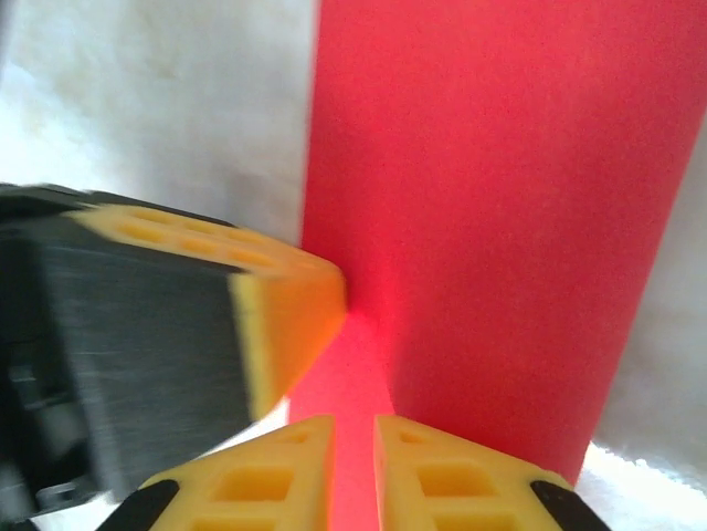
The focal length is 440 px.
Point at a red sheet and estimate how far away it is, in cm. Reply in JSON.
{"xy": [497, 221], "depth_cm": 9.3}
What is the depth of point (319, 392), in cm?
13.2
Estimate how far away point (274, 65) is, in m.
0.118
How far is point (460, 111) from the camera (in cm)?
9.3
